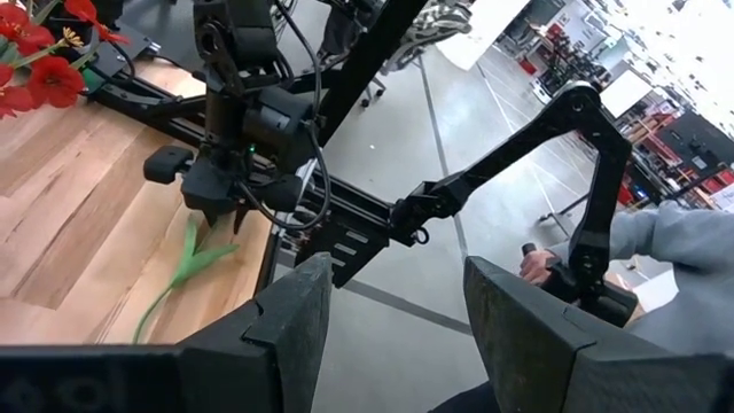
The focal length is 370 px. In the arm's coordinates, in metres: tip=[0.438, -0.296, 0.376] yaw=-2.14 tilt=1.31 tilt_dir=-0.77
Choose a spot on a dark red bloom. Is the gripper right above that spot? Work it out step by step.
Dark red bloom: pixel (54, 82)
Going straight down, the gripper lands: below the picture
Offset right in the picture ≈ -0.176 m
Offset up in the picture ≈ 0.167 m
Picture right, in the arm's axes = (cos(yaw), sin(yaw)) = (cos(-2.14), sin(-2.14)) = (-0.539, -0.842)
Picture up, in the arm's axes = (-sin(yaw), cos(yaw)) = (0.842, -0.539)
Move = offset right × picture right + offset up × picture up = -0.176 × (-0.539, -0.842) + 0.167 × (0.842, -0.539) = (0.235, 0.058) m
Goal = tip + move = (0.438, -0.296) + (0.235, 0.058) = (0.673, -0.238) m
Distance to move = √(0.235² + 0.058²) = 0.242 m
Lined up (within 0.02 m)? 0.242 ≥ 0.02, so no
